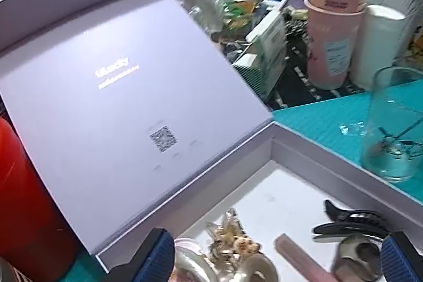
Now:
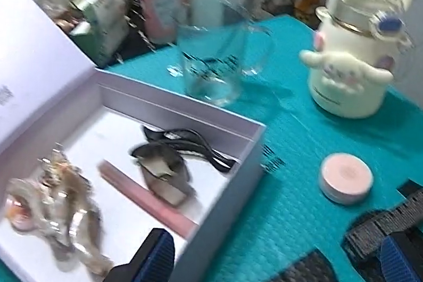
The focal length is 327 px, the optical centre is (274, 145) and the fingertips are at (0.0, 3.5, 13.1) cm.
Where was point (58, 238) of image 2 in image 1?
out of view
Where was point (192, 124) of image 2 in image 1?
[381, 208]
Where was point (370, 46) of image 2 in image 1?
out of view
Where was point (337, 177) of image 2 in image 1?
out of view
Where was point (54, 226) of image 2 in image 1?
out of view
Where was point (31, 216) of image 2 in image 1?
out of view
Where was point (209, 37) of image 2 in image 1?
[407, 116]
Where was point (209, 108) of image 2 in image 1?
[401, 196]
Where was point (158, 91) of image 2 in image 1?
[345, 164]
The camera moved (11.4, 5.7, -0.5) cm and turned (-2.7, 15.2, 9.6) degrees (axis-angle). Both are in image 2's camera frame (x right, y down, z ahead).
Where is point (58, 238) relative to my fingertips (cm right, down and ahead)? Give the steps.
Same point in image 1: out of view, so can't triangulate
Estimated depth ~ 21.3 cm
Right of the camera ~ -17.3 cm
Down from the camera ~ 7.4 cm
From the fingertips = (right, down, depth) - fingertips = (-17.3, 7.4, 21.3) - (0.0, 3.5, 13.1) = (-17.3, 3.9, 8.2) cm
Between the fingers? no
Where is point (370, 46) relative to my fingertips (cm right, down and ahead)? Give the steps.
Same point in image 1: out of view, so can't triangulate
Estimated depth ~ 31.6 cm
Right of the camera ~ 9.9 cm
Down from the camera ~ -10.2 cm
From the fingertips = (right, down, depth) - fingertips = (9.9, -10.2, 31.6) - (0.0, 3.5, 13.1) = (9.9, -13.7, 18.5) cm
Between the fingers? no
